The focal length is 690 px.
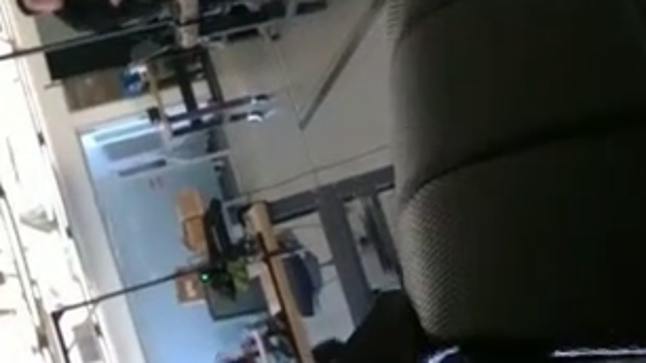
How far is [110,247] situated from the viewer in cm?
404.1

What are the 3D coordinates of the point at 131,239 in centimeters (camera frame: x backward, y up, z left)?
(-396.9, -33.4, 107.8)

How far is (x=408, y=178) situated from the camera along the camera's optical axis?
104mm

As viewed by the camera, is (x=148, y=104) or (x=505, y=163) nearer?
(x=505, y=163)

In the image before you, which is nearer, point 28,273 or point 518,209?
point 518,209

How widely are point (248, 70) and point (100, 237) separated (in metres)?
1.312

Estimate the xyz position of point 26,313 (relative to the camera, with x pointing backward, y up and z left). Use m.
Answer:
(-4.015, -0.761, 1.693)

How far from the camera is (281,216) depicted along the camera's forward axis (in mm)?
3364

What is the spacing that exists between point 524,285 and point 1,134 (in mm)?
4495

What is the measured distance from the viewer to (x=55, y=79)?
404.7 cm

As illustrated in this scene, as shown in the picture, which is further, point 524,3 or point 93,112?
point 93,112

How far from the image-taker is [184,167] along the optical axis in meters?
4.010

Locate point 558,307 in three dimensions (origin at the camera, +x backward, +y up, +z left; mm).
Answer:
(-85, -16, -30)

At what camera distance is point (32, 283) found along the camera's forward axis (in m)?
4.047

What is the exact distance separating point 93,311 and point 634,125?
13.553 feet

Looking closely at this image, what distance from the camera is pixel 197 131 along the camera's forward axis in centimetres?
408.5

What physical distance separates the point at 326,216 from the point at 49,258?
6.107 feet

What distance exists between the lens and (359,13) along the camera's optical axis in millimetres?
3218

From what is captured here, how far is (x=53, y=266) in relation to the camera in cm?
409.7

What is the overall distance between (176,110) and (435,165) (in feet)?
13.416

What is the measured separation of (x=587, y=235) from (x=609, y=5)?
34 mm
